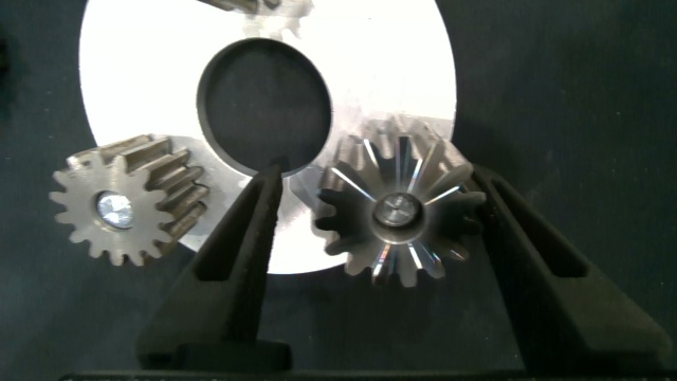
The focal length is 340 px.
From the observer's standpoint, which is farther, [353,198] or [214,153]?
[214,153]

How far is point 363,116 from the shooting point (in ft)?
0.405

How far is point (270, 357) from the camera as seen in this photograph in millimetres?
61

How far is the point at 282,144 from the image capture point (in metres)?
0.136

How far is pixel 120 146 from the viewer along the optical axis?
0.375 ft

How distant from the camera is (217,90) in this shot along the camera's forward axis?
0.131 metres

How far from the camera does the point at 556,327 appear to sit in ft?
0.238

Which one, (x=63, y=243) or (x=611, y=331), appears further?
(x=63, y=243)

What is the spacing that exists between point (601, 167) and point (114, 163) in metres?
0.173

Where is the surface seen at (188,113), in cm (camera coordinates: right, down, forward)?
(-5.8, -2.9, 12.7)

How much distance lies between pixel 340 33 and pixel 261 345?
0.318ft

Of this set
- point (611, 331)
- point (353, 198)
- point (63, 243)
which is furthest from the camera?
point (63, 243)

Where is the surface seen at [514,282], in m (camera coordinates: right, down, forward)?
(0.046, 0.024, 0.091)

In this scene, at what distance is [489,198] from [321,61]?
0.071 metres

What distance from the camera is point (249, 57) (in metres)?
0.126

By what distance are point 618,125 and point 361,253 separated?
0.107 metres

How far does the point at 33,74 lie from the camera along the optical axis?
0.443ft

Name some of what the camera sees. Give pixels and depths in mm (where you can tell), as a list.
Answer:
- white ring plate (360, 53)
- larger gear (396, 212): 101 mm
